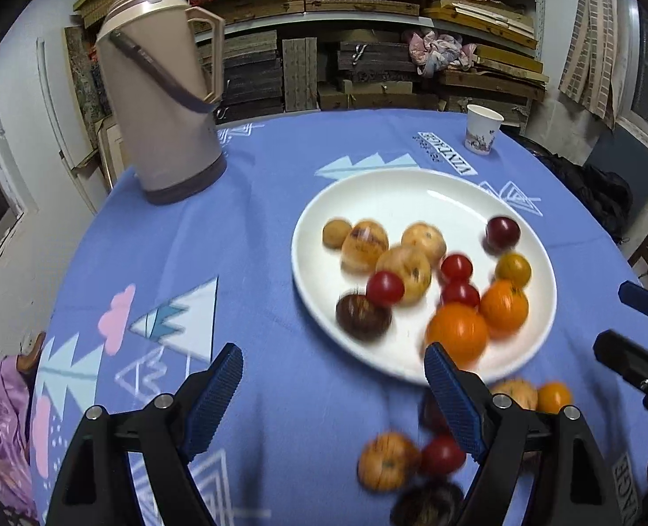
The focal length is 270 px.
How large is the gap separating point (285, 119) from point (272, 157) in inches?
6.99

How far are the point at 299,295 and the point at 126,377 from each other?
191 millimetres

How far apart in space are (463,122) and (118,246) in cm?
74.3

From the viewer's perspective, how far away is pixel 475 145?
0.420 meters

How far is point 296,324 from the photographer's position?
22.4 cm

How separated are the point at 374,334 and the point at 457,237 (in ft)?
0.534

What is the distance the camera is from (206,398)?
79mm

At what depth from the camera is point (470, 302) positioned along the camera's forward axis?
0.608ft

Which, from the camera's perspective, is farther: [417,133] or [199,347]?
[417,133]

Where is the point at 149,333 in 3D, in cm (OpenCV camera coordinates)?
(-17.3, 6.8, 22.3)

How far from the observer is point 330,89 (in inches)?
49.97

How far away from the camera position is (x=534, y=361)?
0.175m

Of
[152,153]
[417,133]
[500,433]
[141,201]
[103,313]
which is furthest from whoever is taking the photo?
[417,133]

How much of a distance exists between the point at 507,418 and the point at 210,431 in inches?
3.86

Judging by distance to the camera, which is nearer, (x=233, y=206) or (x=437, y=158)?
(x=233, y=206)

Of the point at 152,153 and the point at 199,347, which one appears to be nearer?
the point at 199,347

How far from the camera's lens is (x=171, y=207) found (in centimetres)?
36.5

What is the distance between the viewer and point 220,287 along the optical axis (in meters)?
0.256

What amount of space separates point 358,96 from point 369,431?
1371mm

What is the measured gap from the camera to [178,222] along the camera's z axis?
0.337 metres

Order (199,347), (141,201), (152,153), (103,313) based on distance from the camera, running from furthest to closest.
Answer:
(141,201) → (152,153) → (103,313) → (199,347)

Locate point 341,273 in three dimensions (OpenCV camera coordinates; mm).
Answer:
(16, 10, 245)

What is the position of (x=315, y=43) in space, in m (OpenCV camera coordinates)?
(-0.053, -1.035, 0.964)
